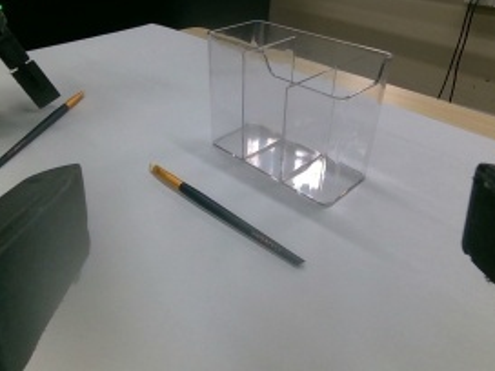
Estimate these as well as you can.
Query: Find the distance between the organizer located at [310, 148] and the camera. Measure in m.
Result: 0.269 m
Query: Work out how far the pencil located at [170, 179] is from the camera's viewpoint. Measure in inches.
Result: 11.9 in
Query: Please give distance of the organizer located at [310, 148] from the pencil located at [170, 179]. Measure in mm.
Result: 109 mm
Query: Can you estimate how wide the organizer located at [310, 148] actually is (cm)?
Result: 12.9 cm
